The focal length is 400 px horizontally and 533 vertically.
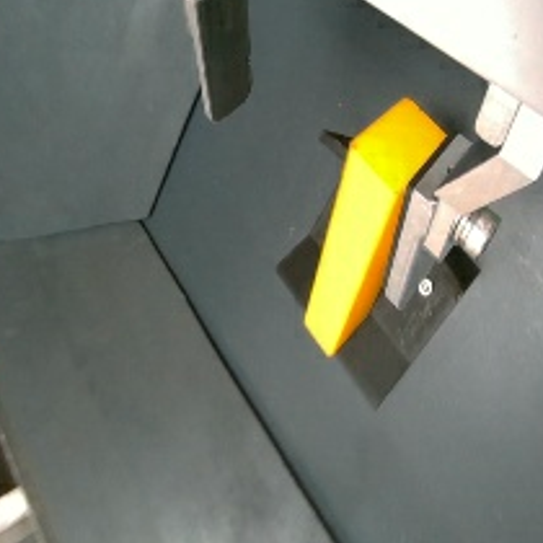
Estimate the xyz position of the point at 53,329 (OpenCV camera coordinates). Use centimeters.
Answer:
(-24.1, 4.8, 45.4)

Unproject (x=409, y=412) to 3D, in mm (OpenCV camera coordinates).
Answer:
(115, 88, 331)

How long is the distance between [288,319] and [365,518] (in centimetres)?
15.2

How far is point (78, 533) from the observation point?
38.7 cm

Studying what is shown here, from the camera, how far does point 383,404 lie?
0.344 m

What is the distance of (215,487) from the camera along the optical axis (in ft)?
1.295

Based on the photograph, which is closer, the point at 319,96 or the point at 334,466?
the point at 319,96

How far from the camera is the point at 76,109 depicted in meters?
0.426

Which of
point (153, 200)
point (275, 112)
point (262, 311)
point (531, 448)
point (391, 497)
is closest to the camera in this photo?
point (531, 448)

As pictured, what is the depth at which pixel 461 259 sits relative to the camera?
27.4cm

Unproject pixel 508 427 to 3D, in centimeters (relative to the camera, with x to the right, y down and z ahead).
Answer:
(17.4, 8.6, 29.0)

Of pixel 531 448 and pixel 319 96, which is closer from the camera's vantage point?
pixel 531 448

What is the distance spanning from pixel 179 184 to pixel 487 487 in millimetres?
366

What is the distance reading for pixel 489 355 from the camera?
0.293 meters

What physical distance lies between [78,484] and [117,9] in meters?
0.347

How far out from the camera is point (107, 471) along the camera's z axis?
403mm

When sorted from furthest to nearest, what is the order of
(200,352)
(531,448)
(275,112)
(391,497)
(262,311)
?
1. (200,352)
2. (262,311)
3. (275,112)
4. (391,497)
5. (531,448)

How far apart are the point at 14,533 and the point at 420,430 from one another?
1.327 feet

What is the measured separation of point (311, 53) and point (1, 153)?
35.0 cm

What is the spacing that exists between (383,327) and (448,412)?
7.0 cm

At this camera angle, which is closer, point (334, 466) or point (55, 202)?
point (334, 466)

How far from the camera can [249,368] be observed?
42.5cm

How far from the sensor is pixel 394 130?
8.10 inches
